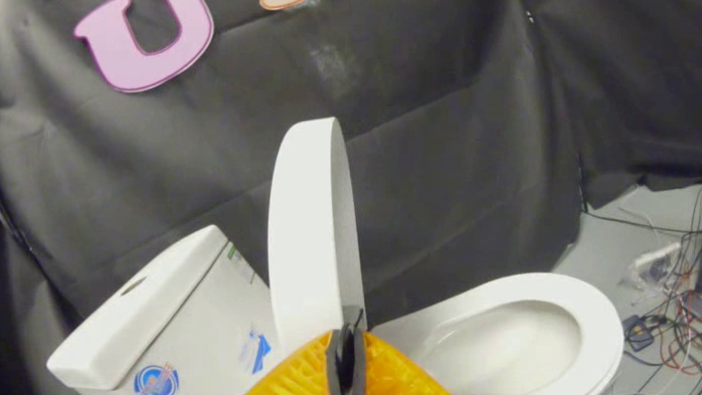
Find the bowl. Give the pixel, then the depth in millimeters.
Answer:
(504, 348), 417 millimeters

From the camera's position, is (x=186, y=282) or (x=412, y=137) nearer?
(x=186, y=282)

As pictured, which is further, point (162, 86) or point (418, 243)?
point (418, 243)

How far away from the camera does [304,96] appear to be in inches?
24.81

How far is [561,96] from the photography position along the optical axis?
0.886m

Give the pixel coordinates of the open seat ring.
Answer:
(589,313)

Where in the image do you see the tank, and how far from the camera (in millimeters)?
(146, 313), 229 millimeters

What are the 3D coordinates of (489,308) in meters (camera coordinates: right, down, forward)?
(0.204, 0.186, 0.422)

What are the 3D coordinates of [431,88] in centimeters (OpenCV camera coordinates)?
(19.0, -30.1, 72.3)

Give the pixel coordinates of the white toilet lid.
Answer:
(310,234)

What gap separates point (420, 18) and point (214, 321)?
0.818 m

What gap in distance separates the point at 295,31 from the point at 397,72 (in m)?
0.249

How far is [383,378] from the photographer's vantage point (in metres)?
0.096

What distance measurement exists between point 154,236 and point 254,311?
33.8 centimetres

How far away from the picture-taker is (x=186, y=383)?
0.714 ft

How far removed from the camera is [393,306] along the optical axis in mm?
771

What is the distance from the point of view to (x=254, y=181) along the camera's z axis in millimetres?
630

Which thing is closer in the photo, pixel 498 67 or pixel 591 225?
pixel 498 67

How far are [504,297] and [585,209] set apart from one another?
915 millimetres

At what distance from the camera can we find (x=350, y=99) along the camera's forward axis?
66.2 centimetres

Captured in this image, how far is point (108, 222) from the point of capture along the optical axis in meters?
0.532
